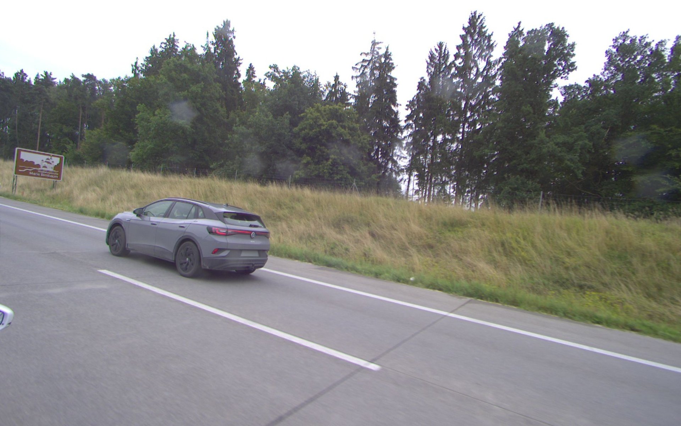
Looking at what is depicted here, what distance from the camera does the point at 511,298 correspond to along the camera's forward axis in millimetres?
10346

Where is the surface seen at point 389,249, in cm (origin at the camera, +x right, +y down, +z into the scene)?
(219, 120, 1613)

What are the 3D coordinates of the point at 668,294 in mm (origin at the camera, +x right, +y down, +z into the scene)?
(10664, 2259, 11451)

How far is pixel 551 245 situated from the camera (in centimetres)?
1448

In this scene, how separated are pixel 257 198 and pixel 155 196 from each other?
9.37 metres

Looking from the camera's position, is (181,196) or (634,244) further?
(181,196)

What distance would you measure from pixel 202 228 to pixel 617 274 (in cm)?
1419

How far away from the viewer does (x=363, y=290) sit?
28.3 feet

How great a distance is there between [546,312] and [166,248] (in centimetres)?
965

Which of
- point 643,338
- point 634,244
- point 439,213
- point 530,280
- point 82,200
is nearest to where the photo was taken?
point 643,338

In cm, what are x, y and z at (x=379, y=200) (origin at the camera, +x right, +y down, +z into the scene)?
(217, -124, 2049)

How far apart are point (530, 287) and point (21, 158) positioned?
41323 millimetres

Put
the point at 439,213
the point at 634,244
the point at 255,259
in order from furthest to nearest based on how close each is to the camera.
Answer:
the point at 439,213 → the point at 634,244 → the point at 255,259

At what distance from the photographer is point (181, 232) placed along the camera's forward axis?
24.5 ft

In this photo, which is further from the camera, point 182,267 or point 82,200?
point 82,200

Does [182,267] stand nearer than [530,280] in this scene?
Yes

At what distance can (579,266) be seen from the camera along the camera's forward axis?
517 inches

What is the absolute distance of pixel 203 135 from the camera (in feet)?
159

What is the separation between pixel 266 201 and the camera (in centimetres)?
2257

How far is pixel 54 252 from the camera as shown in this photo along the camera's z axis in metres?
8.00

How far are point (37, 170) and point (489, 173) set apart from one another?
44702 millimetres

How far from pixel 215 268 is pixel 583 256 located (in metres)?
13.8

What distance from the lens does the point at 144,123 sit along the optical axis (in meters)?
45.8
